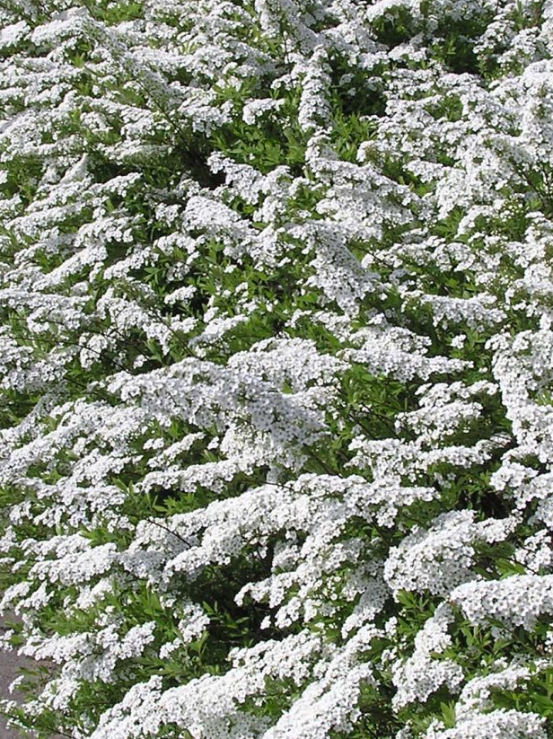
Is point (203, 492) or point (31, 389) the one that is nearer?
point (203, 492)

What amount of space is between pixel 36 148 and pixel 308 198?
61.2 inches

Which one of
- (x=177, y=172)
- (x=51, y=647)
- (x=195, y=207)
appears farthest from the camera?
(x=177, y=172)

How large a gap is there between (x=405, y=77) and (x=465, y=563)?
2893mm

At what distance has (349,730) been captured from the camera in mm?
2741

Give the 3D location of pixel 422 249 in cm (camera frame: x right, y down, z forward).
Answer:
(45, -37, 400)

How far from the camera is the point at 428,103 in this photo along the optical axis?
4.78 m

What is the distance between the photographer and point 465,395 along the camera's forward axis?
3.33 metres

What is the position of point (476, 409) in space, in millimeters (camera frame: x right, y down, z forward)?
(486, 95, 3179)

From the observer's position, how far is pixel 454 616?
293 cm

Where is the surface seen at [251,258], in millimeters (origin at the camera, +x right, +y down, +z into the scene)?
(-86, -387, 4514)

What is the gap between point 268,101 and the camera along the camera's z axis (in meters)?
4.91

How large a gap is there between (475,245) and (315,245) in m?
0.64

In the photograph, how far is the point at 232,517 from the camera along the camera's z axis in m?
3.26

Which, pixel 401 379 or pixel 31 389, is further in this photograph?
pixel 31 389

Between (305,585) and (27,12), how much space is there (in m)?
4.48

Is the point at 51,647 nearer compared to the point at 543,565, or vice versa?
the point at 543,565

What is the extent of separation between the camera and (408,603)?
9.77 feet

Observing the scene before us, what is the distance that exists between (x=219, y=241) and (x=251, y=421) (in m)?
1.55

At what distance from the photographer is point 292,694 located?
308 centimetres

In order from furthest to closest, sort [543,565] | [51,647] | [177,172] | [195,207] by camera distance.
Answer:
1. [177,172]
2. [195,207]
3. [51,647]
4. [543,565]

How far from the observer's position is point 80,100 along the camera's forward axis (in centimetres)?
569

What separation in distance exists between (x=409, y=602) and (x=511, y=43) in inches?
126
